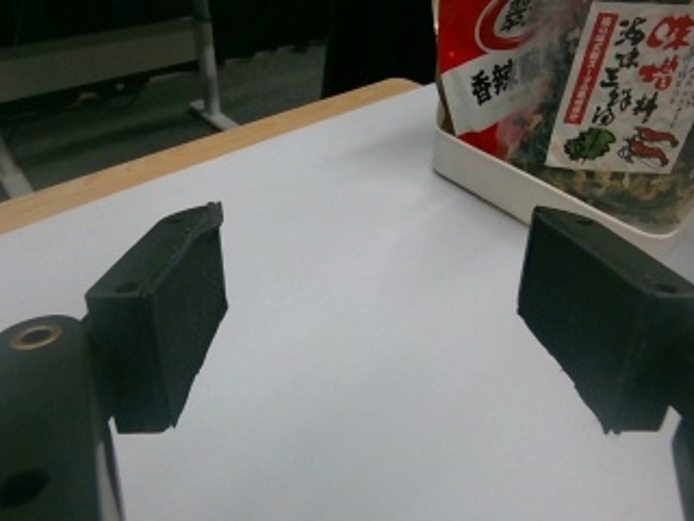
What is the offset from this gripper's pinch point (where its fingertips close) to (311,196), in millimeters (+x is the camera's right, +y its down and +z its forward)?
(-37, -54, 322)

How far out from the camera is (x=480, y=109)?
1.358 ft

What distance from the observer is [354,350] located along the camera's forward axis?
300 mm

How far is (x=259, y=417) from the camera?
10.18 inches

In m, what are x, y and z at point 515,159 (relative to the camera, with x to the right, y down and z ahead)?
(0.143, -0.086, 0.400)

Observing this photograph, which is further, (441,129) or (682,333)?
(441,129)

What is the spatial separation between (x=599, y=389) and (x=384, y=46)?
1.525 metres

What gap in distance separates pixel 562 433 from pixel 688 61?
0.254 m

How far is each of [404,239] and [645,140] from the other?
18.8 centimetres

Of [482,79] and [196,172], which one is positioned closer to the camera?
[482,79]

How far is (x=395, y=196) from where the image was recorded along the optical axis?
0.440m

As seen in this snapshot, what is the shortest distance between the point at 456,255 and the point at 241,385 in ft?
0.655

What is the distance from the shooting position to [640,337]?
77 mm

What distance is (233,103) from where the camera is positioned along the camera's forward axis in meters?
2.084

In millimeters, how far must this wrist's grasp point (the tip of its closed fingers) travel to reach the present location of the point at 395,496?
176

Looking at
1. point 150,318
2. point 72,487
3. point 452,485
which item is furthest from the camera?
point 452,485

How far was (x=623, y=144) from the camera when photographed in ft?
1.122

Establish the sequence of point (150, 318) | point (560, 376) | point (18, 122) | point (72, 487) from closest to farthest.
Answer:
point (72, 487)
point (150, 318)
point (560, 376)
point (18, 122)

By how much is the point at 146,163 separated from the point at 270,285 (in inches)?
9.52

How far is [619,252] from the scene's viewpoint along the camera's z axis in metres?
0.090

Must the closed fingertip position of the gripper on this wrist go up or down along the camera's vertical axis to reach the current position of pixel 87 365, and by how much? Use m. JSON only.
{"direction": "down", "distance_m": 0.019}

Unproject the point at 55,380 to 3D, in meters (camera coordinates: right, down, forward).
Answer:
(-0.038, 0.016, 0.061)

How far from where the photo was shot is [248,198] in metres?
0.417

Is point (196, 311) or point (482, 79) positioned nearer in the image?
point (196, 311)

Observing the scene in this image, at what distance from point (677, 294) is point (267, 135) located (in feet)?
1.578

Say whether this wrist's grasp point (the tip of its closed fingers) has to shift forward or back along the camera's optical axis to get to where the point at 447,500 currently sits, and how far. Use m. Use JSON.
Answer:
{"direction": "forward", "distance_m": 0.126}

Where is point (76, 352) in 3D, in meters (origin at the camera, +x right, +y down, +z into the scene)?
(-0.039, 0.013, 0.067)
